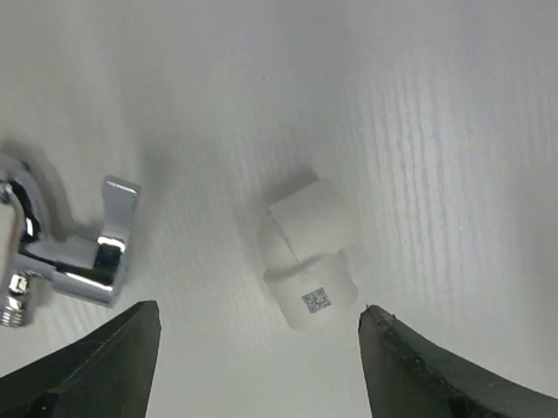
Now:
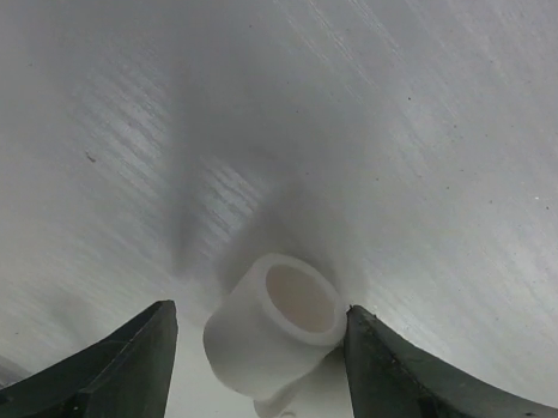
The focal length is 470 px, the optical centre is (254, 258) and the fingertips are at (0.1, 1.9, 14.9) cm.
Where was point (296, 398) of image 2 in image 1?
[317, 264]
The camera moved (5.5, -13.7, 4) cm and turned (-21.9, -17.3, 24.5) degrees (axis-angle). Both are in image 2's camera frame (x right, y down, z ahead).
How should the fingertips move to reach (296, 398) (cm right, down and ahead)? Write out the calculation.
In image 1: (317, 264)
Lens distortion: small
With the camera's turn undone = (317, 264) rotated by (21.9, 17.3, -24.5) degrees = (435, 5)
Parallax in y = 5 - 398 = -393 px
Pixels from centre = 5 - 258 = -253 px
Depth = (focal length * move down - pixels from centre * move ahead) / parallax = (470 * (-13.7) - (-253) * 4) / (-393) = (-6439 - (-1012)) / (-393) = -5427 / (-393) = 13.8 cm
Right of the camera = (x - centre x) * depth / focal length = (296 - 254) * 13.8 / 470 = 1.2 cm
Down from the camera = (y - centre y) * depth / focal length = (398 - 258) * 13.8 / 470 = 4.1 cm
Offset = (right, down, depth) - fingertips = (1.2, 4.1, 13.8) - (0.1, 1.9, 14.9) = (1.1, 2.2, -1.1) cm
Between the fingers? yes
